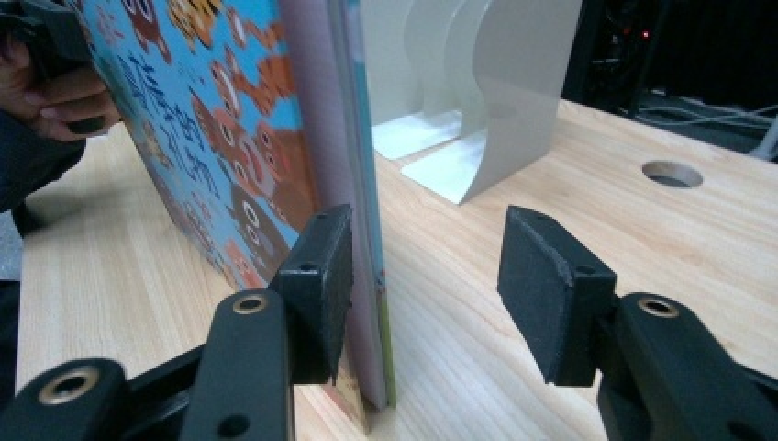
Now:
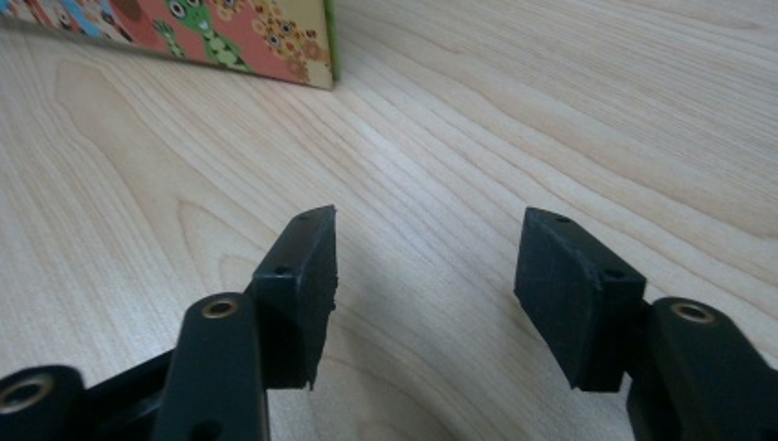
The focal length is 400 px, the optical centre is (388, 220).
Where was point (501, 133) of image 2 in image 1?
[536, 418]
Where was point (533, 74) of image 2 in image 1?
hidden
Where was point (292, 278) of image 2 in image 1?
on the gripper
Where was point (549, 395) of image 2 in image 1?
out of view
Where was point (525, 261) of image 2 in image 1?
on the gripper
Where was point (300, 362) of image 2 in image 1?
on the gripper
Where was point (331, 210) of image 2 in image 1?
on the gripper
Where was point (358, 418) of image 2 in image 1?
out of view
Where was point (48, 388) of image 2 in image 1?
on the gripper
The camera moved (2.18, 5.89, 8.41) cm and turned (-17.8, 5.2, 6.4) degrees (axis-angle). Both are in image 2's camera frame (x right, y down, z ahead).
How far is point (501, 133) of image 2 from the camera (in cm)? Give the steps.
Same point in image 1: (536, 418)
Lens distortion: small
Without the rotation = (536, 418) rotated by (17.8, -5.2, -6.4) degrees = (497, 264)
Shift in y = 264 − 133 = 131 px
Pixels from centre = 264 − 220 = 44 px
Depth = (focal length × move down − pixels from centre × move ahead) / shift = (400 × 5.89 − 44 × 8.41) / 131 = (2356 − 370.04) / 131 = 1985.96 / 131 = 15.2 cm
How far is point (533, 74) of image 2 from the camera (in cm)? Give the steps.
Same point in image 1: hidden, so can't triangulate
Estimated depth ≈ 16.6 cm
